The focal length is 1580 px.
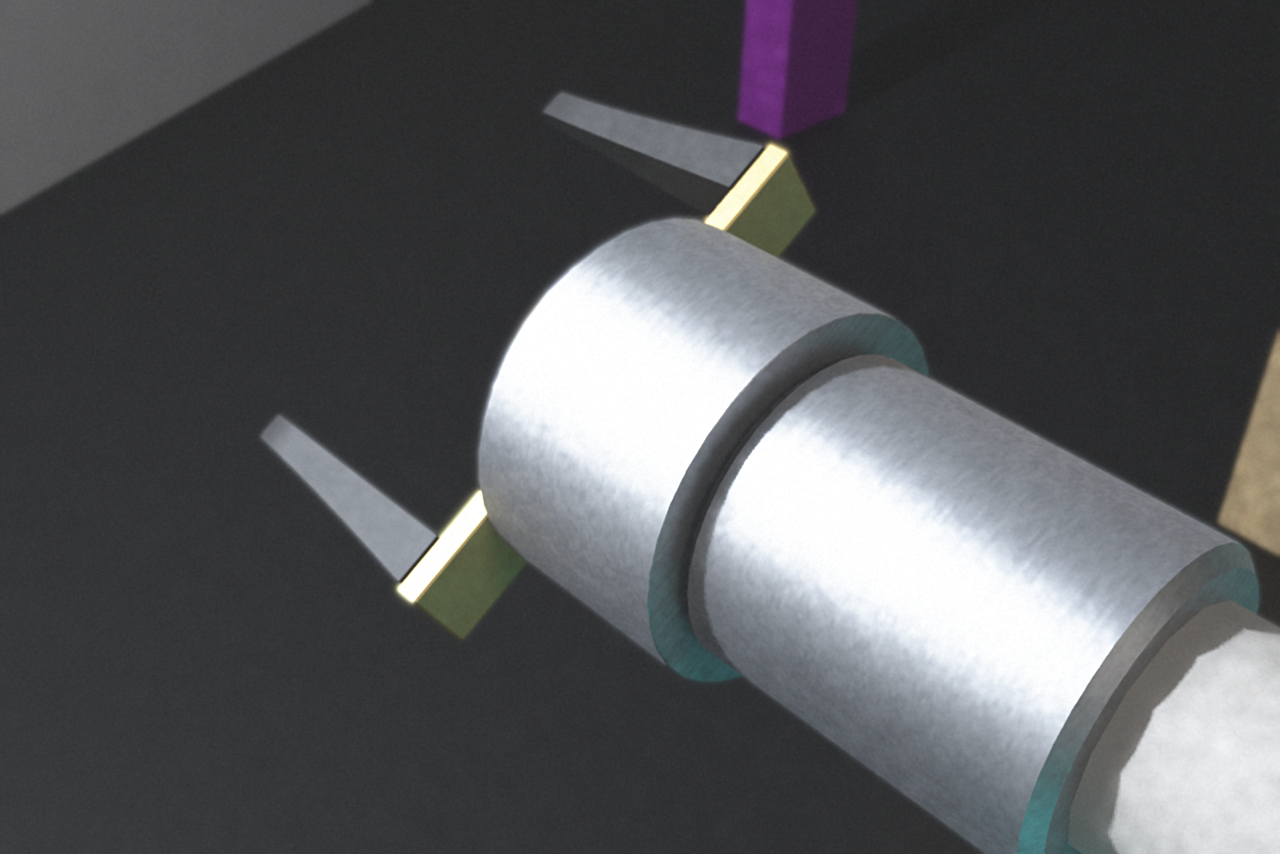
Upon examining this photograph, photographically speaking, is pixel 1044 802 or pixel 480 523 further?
pixel 480 523

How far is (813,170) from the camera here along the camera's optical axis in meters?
2.31

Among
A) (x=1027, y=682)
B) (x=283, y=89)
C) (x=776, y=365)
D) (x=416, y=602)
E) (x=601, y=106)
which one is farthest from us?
(x=283, y=89)

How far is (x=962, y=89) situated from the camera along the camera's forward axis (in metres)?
2.56

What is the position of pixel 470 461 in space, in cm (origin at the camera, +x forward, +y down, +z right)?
(172.5, 3.8, -18.5)

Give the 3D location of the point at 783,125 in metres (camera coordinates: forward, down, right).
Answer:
(2.374, -0.452, 0.215)

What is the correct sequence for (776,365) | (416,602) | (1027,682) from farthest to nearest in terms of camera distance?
(416,602) → (776,365) → (1027,682)

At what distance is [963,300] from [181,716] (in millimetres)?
1111

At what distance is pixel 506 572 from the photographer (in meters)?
0.34

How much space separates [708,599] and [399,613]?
1.27m

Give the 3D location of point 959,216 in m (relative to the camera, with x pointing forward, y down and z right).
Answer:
(2.211, -0.294, 0.446)

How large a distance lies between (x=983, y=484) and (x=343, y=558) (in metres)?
1.38

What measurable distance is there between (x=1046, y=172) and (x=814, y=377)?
2.15 meters

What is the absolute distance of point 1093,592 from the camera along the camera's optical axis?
24.5cm

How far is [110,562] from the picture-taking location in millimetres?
1575

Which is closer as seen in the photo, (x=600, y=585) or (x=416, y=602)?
(x=600, y=585)

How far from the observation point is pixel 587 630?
1517mm

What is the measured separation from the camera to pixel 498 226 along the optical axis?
7.048 feet

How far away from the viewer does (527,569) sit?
5.202 ft

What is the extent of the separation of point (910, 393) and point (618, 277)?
0.199 feet

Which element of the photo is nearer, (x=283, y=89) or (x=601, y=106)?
(x=601, y=106)

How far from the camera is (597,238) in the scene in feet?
6.99

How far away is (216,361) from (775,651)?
5.501ft
